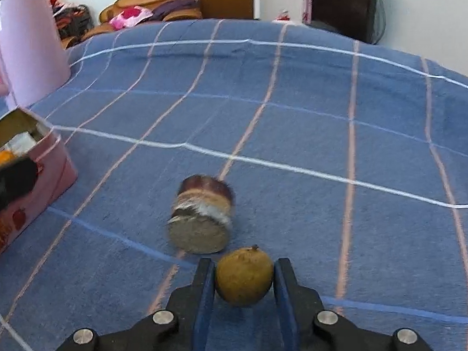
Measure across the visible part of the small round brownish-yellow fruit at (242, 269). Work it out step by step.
Actual size ≈ 2.5 cm
Opposite edges: (238, 249), (251, 305)
Apparent size = √((251 - 238)² + (305 - 249)²) = 57 px
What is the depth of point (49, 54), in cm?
31.3
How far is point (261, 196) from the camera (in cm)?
17.5
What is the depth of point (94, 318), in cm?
11.7
